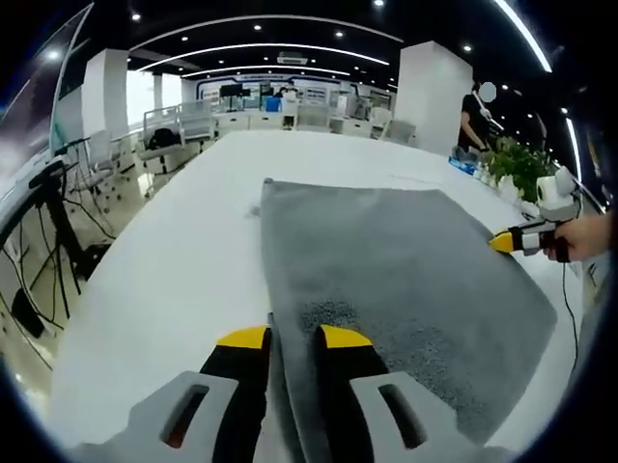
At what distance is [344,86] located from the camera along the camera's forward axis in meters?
5.10

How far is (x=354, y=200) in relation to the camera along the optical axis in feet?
0.91

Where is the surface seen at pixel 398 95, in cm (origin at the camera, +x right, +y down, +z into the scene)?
(189.6, -275.7, 302.8)

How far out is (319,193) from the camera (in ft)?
0.94

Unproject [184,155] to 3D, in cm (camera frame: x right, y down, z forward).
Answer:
(-186.8, -124.9, 270.0)

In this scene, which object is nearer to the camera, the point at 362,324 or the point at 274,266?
the point at 362,324

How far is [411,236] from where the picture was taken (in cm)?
21.8

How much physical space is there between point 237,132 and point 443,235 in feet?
2.84

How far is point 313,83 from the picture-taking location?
503.8 centimetres

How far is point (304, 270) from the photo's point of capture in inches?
6.53

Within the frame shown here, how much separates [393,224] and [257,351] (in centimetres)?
21.5

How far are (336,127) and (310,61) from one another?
4.29 m

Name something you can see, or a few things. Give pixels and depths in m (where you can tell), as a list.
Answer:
- grey towel (386,260): 0.182 m
- standing person (478,121)
- stand (64,220)
- white table (174,241): 0.193 m

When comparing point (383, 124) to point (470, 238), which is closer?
point (470, 238)

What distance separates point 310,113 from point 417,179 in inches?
96.08

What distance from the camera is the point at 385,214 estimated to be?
0.25m

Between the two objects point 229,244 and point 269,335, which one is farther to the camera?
point 229,244

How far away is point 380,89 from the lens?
497.6cm
